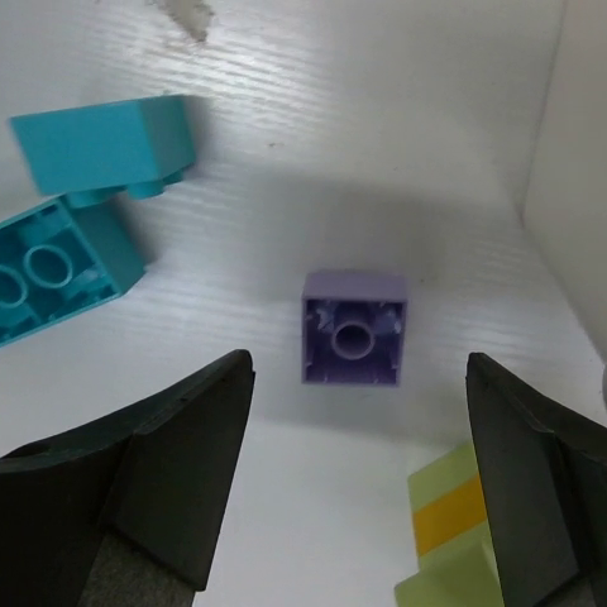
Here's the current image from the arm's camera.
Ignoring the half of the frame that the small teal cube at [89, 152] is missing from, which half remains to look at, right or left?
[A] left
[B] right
A
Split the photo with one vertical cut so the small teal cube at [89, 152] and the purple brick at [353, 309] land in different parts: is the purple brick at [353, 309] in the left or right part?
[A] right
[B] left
A
